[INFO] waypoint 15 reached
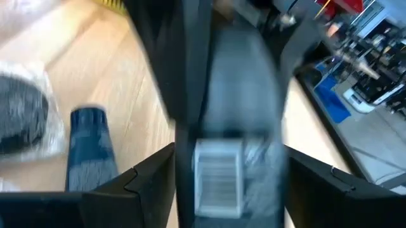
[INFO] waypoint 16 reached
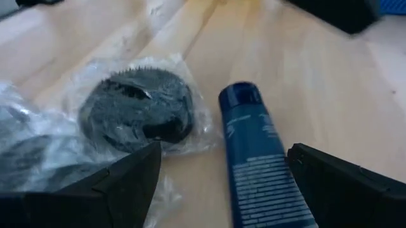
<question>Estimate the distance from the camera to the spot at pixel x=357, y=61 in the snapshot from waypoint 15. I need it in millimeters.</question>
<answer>2224 millimeters</answer>
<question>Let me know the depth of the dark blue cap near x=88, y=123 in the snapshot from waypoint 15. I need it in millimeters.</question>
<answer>168 millimeters</answer>
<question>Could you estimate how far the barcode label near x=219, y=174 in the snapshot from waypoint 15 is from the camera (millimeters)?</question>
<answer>77 millimeters</answer>
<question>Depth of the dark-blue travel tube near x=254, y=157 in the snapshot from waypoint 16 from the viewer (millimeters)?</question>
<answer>103 millimeters</answer>
